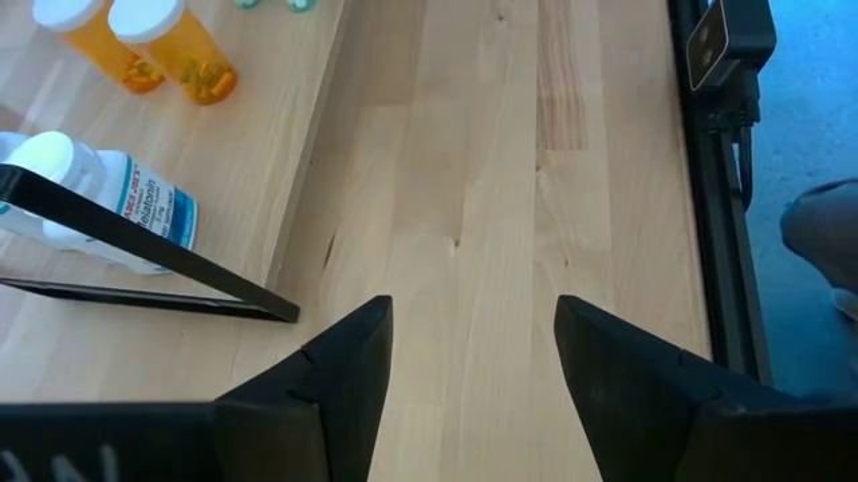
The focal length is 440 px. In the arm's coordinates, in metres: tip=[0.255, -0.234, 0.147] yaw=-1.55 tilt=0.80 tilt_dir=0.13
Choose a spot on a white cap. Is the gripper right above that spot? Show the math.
White cap: pixel (70, 19)
Going straight down, the gripper lands at: (481, 394)
Gap right in the image ≈ -0.241 m
Gap up in the image ≈ 0.210 m
Image right, in the arm's axes = (cos(yaw), sin(yaw)) = (cos(-1.55), sin(-1.55)) = (0.021, -1.000)
Image up, in the arm's axes = (-sin(yaw), cos(yaw)) = (1.000, 0.021)
Move = gap right · image right + gap up · image up = -0.241 · (0.021, -1.000) + 0.210 · (1.000, 0.021) = (0.205, 0.245) m
Goal = tip + move = (0.255, -0.234) + (0.205, 0.245) = (0.460, 0.011) m
Distance to move = √(0.205² + 0.245²) = 0.319 m
Lined up (within 0.02 m)? 0.319 ≥ 0.02, so no
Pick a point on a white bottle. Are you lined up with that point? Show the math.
White bottle: pixel (102, 174)
Going straight down, the gripper lands at: (481, 394)
Gap right in the image ≈ -0.176 m
Gap up in the image ≈ 0.090 m
Image right, in the arm's axes = (cos(yaw), sin(yaw)) = (cos(-1.55), sin(-1.55)) = (0.021, -1.000)
Image up, in the arm's axes = (-sin(yaw), cos(yaw)) = (1.000, 0.021)
Move = gap right · image right + gap up · image up = -0.176 · (0.021, -1.000) + 0.090 · (1.000, 0.021) = (0.086, 0.178) m
Goal = tip + move = (0.255, -0.234) + (0.086, 0.178) = (0.341, -0.056) m
Distance to move = √(0.086² + 0.178²) = 0.198 m
Lined up (within 0.02 m)? 0.198 ≥ 0.02, so no
